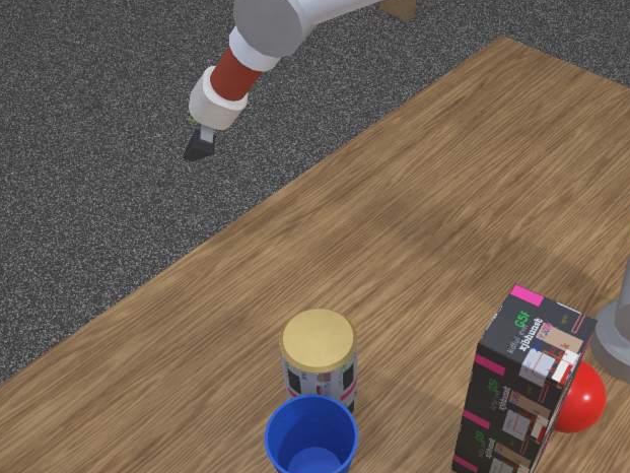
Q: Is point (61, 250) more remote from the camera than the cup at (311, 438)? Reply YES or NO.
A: YES.
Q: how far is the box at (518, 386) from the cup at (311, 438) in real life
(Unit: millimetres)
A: The 3D distance between the cup at (311, 438) and the box at (518, 386) comes to 240 mm.
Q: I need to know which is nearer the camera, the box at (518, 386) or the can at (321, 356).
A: Checking the box at (518, 386) against the can at (321, 356), the one with less depth is the box.
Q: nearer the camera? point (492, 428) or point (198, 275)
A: Between point (492, 428) and point (198, 275), the one more in the foreground is point (492, 428).
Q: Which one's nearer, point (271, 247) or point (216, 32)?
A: Looking at point (271, 247) and point (216, 32), the camera sits closer to point (271, 247).
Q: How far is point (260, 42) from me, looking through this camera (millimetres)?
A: By my estimate, point (260, 42) is 659 mm from the camera.
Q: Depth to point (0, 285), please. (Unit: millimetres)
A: The z-distance from the camera to point (0, 285) is 1966 mm.
